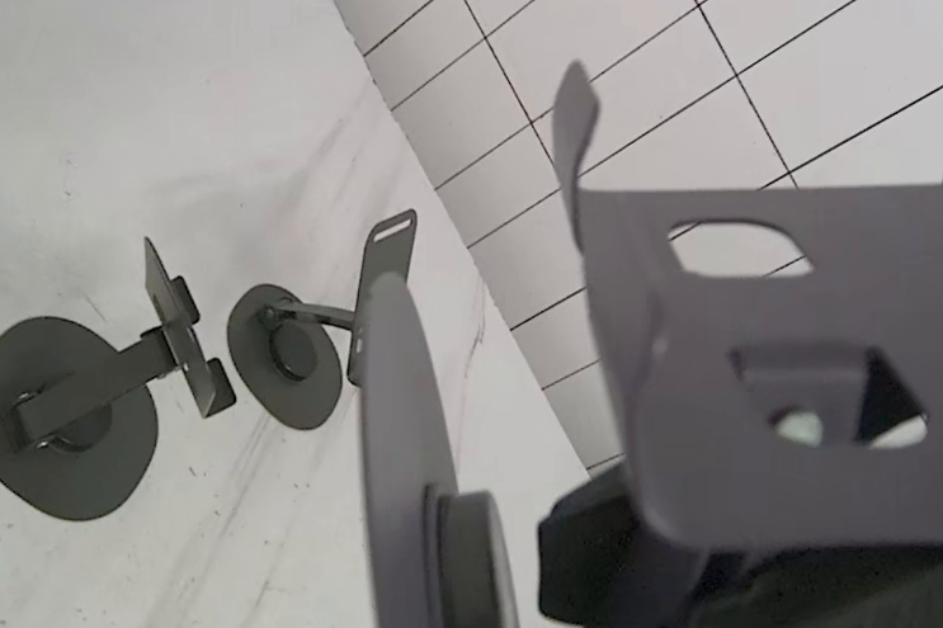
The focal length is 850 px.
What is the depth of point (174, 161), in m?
0.492
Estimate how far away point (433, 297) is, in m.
0.662
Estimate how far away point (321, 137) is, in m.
0.634
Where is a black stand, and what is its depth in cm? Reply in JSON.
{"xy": [61, 415], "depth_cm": 34.1}
